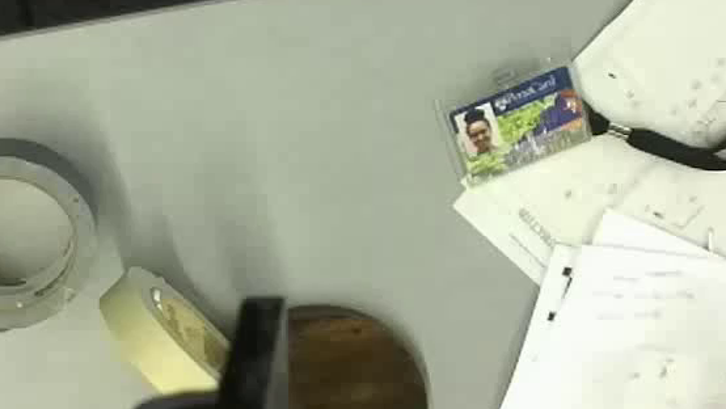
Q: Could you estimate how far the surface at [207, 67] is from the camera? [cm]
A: 57.9 cm
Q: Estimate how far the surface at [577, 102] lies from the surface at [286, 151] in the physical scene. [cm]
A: 19.6 cm
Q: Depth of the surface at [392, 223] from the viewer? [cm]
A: 64.2 cm
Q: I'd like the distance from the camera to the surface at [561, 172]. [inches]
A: 26.2 in
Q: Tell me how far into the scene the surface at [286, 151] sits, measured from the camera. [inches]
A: 23.9 in
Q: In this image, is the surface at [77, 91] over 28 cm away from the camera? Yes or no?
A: Yes
